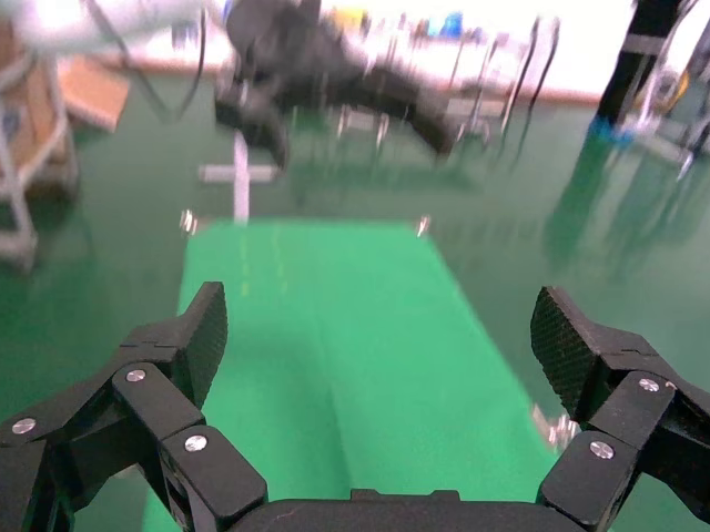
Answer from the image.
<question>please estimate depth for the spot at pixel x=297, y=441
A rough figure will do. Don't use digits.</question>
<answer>Twenty-four inches.</answer>
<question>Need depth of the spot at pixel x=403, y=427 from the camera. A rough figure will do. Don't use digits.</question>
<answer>Twenty-five inches.</answer>
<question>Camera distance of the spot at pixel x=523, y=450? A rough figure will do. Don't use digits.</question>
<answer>Twenty-five inches.</answer>
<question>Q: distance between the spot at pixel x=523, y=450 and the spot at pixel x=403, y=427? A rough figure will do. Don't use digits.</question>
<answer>Six inches.</answer>
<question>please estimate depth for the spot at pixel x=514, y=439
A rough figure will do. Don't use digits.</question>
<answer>Twenty-five inches.</answer>
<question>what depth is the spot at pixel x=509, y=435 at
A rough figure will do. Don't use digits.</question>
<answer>Twenty-five inches.</answer>
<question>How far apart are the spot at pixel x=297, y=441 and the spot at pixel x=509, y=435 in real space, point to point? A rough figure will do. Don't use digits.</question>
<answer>Eleven inches.</answer>
